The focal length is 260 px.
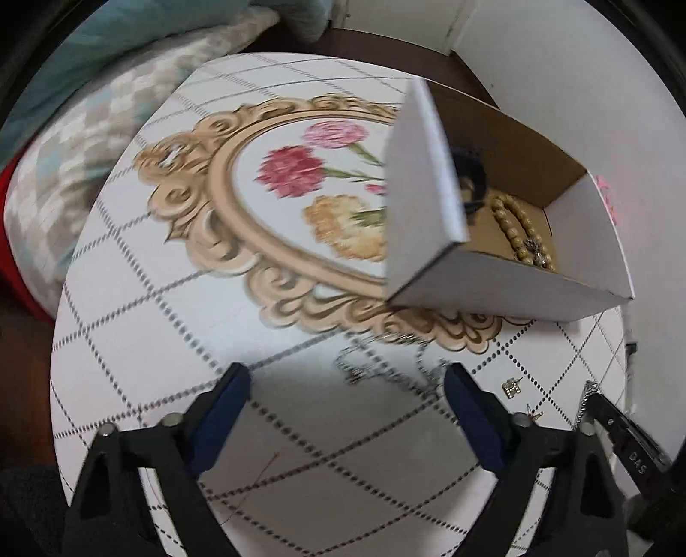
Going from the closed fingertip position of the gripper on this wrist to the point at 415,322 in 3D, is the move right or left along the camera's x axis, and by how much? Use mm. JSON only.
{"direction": "right", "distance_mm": 38}

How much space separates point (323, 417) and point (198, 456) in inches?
2.66

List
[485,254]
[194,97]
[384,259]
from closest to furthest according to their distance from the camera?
1. [485,254]
2. [384,259]
3. [194,97]

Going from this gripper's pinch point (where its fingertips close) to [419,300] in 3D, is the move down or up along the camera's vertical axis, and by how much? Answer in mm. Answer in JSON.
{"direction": "up", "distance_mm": 30}

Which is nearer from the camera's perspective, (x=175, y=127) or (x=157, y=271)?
(x=157, y=271)

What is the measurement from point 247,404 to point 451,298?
112 millimetres

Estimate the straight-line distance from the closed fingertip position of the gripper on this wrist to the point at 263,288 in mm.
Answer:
56

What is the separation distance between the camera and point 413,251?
0.106 meters

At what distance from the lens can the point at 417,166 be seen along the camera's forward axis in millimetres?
106

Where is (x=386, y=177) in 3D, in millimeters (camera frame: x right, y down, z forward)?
(28, -77, 163)

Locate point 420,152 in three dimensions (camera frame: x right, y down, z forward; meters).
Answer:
(0.033, -0.061, 0.101)

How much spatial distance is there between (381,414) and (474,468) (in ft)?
0.248

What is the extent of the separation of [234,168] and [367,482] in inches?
8.01

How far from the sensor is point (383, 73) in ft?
0.746

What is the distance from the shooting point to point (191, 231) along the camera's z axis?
0.435 ft

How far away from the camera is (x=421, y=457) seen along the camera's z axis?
11.8cm

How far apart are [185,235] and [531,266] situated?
0.172 meters

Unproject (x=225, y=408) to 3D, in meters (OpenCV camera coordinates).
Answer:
(-0.045, 0.044, 0.085)

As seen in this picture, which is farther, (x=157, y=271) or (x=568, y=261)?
(x=568, y=261)

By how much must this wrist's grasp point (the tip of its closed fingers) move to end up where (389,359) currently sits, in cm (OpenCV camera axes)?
(2.3, 0.1, 0.1)

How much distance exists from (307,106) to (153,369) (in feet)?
0.733

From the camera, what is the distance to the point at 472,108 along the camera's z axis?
12.3 centimetres

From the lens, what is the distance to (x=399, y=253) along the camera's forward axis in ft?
0.412

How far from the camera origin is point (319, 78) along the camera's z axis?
202mm

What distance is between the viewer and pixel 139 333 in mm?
110

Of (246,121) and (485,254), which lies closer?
(485,254)

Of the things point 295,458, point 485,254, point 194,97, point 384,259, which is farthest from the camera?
point 194,97
